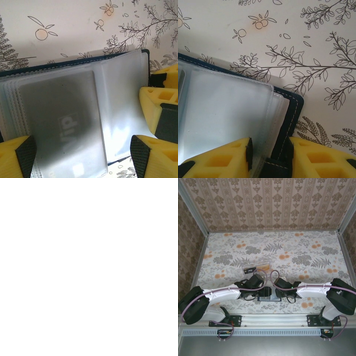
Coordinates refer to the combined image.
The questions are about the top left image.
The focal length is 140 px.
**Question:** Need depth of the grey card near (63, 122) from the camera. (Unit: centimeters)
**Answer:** 10.6 centimeters.

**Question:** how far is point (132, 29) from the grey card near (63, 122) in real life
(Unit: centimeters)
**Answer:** 10.8 centimeters.

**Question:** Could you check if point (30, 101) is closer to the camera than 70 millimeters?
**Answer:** No.

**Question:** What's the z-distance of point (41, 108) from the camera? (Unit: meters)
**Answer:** 0.096 meters.

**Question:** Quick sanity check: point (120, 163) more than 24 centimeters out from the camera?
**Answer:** No.

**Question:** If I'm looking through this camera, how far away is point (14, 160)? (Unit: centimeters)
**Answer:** 6.6 centimeters.

